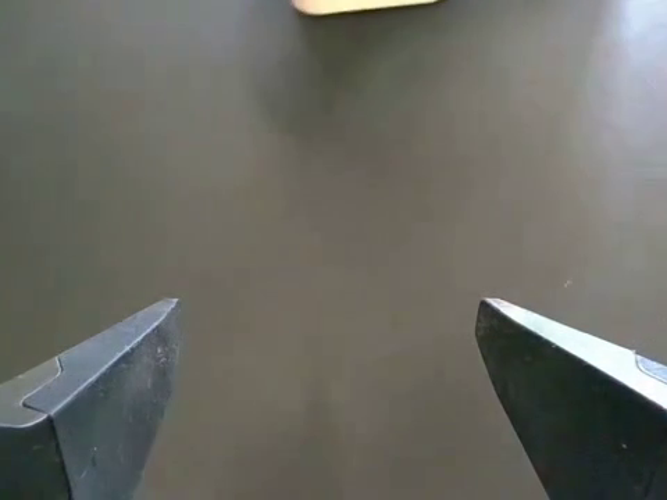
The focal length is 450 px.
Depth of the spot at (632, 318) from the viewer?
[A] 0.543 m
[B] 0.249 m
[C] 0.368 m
B
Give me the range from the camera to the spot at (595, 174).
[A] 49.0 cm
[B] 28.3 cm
B
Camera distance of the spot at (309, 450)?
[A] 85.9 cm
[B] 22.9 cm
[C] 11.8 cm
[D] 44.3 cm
B
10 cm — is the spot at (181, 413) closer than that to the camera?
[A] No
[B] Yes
A
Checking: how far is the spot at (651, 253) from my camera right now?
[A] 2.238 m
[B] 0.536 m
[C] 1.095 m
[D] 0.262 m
D
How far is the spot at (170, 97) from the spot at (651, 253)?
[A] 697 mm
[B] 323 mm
B
